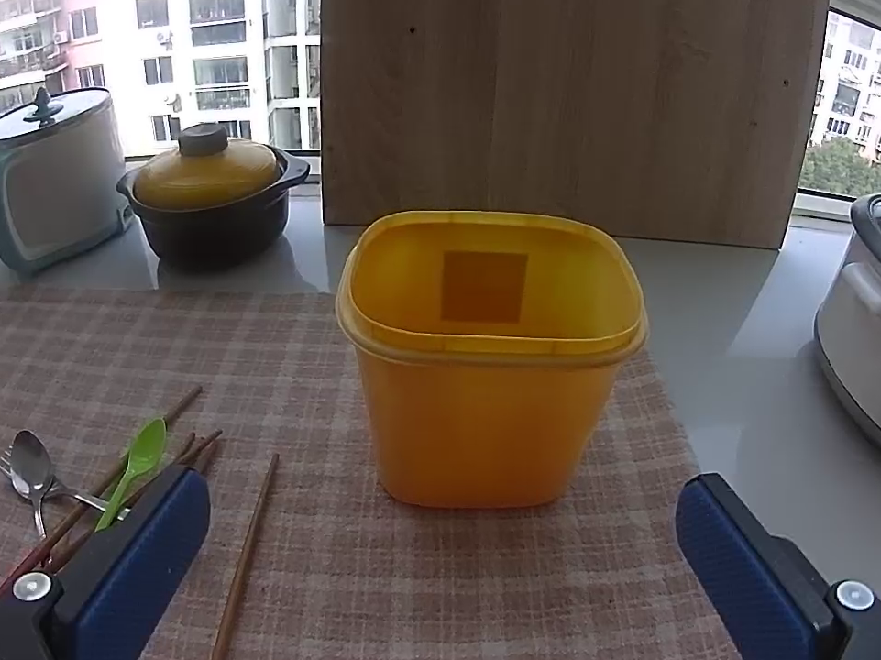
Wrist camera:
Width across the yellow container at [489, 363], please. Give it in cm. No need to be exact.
12 centimeters.
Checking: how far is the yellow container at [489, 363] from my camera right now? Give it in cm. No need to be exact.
23 centimeters.
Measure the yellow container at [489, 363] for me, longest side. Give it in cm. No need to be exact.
17 centimeters.
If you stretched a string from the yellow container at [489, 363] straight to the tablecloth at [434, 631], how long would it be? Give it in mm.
151 millimeters.
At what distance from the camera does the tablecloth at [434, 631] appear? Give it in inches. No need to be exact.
10 inches.
